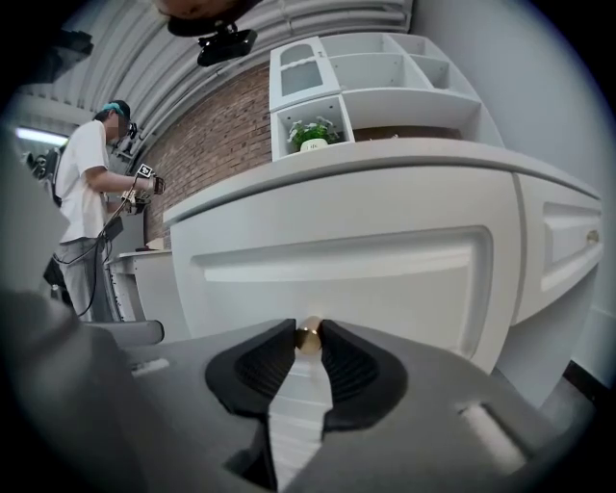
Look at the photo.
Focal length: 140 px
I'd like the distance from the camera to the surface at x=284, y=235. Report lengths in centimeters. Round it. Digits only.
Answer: 11
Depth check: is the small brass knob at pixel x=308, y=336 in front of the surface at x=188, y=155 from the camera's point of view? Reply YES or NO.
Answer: YES
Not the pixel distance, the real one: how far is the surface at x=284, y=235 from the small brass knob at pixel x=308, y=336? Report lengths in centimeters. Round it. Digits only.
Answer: 8
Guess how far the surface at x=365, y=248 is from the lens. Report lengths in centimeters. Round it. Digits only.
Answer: 10
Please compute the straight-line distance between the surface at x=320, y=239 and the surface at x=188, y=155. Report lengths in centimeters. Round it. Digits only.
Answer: 172
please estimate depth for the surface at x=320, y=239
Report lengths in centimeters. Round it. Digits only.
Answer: 10
